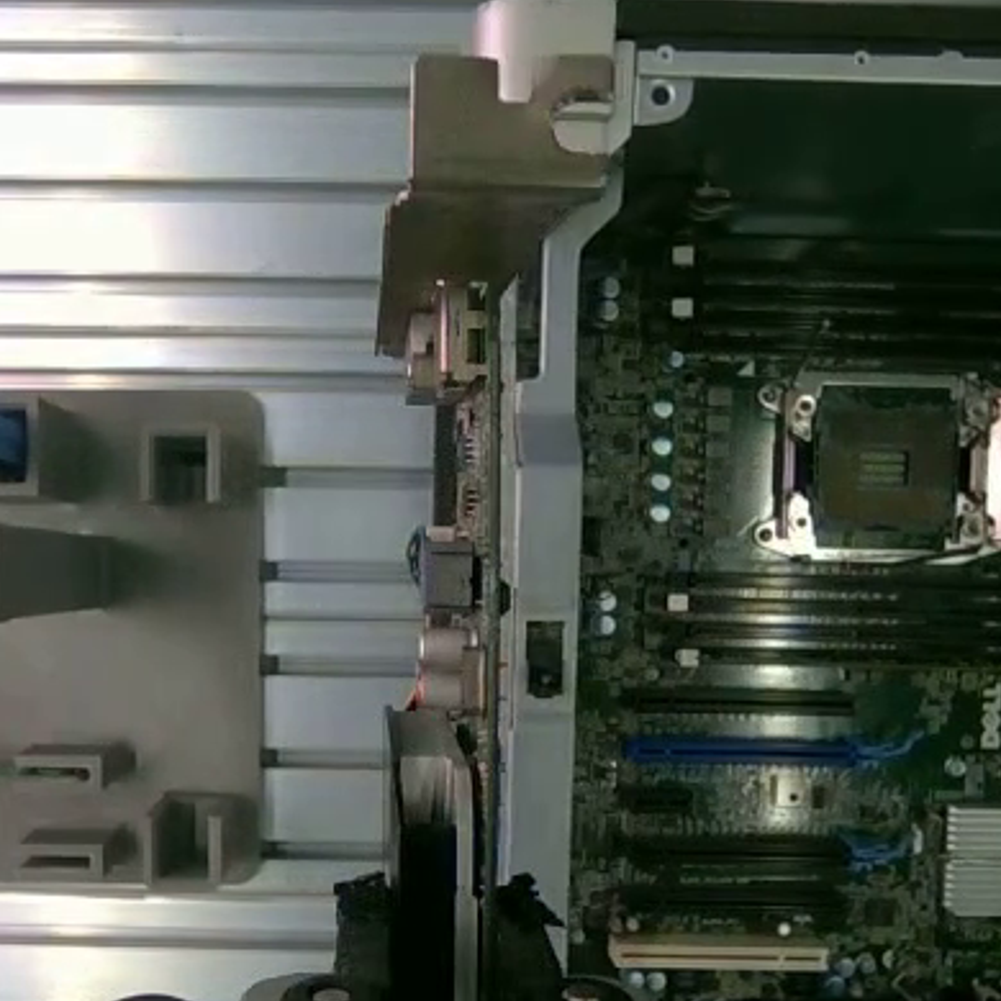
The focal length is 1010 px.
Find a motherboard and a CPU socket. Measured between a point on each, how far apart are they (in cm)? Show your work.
Motherboard: pixel (899, 642), depth ≈ 40.7 cm
CPU socket: pixel (884, 455), depth ≈ 40.3 cm
Gap in the image plane ≈ 7.6 cm
Depth gap = 40.7 - 40.3 = 0.4 cm
Distance = sqrt(gap in the image plane^2 + depth gap^2) = sqrt(7.6^2 + 0.4^2) = 7.6 cm
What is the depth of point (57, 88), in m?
0.42
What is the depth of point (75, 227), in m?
0.42
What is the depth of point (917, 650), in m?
0.41
